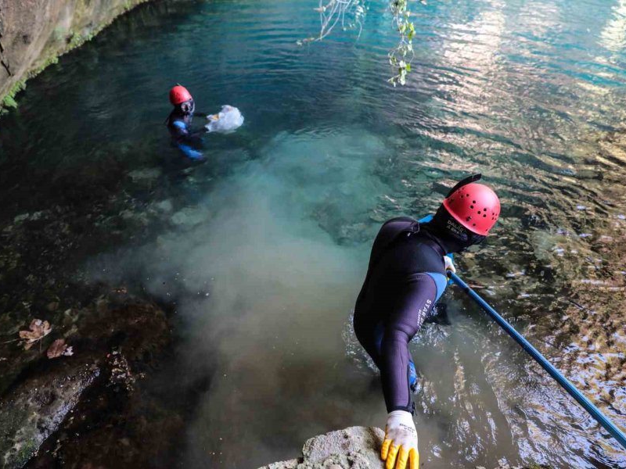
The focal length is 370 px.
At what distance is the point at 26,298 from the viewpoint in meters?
4.53

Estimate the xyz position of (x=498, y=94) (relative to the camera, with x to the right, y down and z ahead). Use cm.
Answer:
(453, -340, 895)

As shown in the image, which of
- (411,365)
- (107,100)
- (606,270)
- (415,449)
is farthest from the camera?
(107,100)

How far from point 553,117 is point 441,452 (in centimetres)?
782

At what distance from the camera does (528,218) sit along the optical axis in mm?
5466

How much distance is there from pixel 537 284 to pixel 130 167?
22.5 feet

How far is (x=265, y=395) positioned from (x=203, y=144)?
5.49 m

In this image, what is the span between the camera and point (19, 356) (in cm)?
392

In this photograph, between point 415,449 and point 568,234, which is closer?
point 415,449

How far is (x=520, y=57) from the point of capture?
11.1 m

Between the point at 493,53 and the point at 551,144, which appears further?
the point at 493,53

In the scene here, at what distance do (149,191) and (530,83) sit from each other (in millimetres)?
9557

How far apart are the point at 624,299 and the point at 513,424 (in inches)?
89.7

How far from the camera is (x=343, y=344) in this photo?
4.02m

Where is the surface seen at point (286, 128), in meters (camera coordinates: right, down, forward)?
(-0.56, -2.30, 8.04)

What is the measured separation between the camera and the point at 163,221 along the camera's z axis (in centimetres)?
579

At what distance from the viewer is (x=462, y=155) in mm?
6878

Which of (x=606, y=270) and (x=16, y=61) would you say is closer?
(x=606, y=270)

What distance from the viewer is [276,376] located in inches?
148

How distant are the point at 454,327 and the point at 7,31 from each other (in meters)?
9.24

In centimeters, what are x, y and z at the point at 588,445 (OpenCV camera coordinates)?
(234, 179, 310)

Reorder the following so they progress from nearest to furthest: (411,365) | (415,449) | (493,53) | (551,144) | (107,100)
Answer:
1. (415,449)
2. (411,365)
3. (551,144)
4. (107,100)
5. (493,53)

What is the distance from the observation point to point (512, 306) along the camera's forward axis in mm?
4274
